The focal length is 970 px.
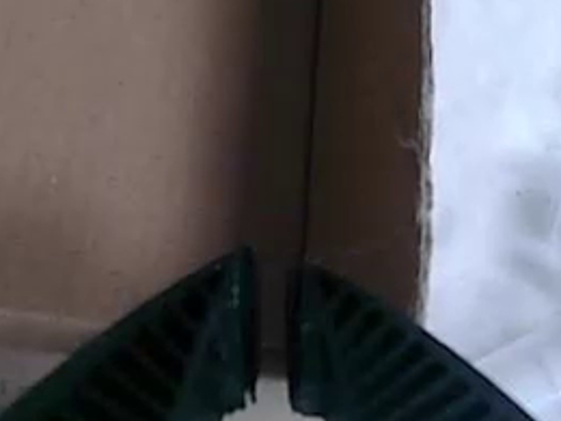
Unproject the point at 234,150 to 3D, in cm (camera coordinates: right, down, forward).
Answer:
(-1.0, -1.3, 20.6)

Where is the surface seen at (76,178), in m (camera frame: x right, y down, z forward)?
(-0.041, -0.007, 0.200)

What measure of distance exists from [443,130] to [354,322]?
0.113 metres

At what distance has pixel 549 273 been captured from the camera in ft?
0.714

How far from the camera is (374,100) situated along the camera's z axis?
17.8cm

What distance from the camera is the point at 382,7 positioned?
0.183 m

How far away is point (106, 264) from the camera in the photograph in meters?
0.193

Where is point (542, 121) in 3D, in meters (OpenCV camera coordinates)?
(0.064, -0.021, 0.232)

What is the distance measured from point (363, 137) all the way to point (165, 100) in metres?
0.050

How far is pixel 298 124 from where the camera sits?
211 millimetres

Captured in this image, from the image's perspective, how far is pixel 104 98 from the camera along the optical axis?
206 millimetres

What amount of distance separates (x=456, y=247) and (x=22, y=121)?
0.318 feet

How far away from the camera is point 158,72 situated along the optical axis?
211 mm

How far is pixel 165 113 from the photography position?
207 millimetres

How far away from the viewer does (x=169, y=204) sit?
0.198m

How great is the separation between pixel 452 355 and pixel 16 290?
3.89 inches

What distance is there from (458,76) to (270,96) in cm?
5.1

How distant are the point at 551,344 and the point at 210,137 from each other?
0.268 ft
